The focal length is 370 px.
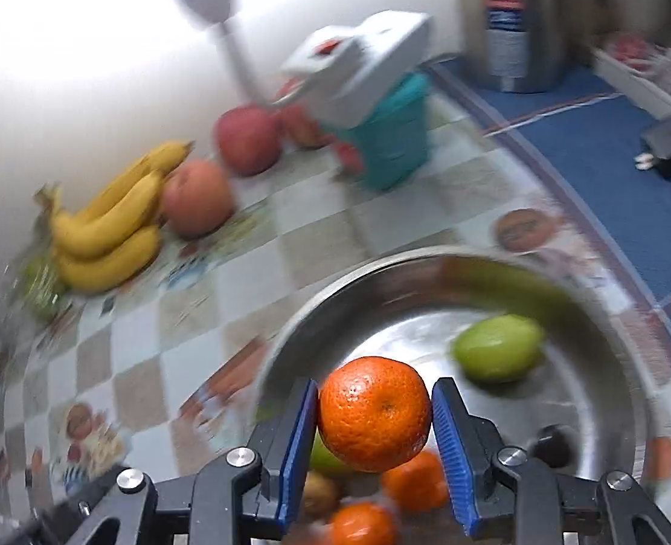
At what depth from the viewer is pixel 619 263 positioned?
0.216m

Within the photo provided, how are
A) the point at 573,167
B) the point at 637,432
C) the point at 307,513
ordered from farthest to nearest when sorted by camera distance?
the point at 573,167, the point at 307,513, the point at 637,432

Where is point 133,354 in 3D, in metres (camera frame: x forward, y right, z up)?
(0.306, -0.191, -0.073)

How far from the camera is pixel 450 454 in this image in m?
0.083

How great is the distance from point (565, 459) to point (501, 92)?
381mm

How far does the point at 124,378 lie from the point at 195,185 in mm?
191

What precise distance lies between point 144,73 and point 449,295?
40.7cm

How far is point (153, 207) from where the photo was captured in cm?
35.5

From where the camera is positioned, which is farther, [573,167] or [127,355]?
[127,355]

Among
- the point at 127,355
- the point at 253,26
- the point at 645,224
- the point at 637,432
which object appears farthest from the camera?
the point at 253,26

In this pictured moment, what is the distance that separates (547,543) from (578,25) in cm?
60.0

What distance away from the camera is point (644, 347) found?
0.586ft

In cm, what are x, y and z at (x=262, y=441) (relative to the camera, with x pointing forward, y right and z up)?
(8.6, -1.9, -4.2)

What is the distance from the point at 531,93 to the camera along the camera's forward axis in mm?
348

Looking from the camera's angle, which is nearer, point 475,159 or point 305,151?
point 475,159

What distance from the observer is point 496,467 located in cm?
6.8

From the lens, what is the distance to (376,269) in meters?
0.238

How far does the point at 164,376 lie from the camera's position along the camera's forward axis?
0.282 meters

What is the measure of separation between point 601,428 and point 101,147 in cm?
57.0

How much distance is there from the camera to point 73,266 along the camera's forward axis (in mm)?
357

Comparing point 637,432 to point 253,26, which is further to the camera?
point 253,26

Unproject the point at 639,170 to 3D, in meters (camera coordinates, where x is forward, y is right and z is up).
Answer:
(0.251, 0.281, 0.103)

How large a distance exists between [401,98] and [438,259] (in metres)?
0.128
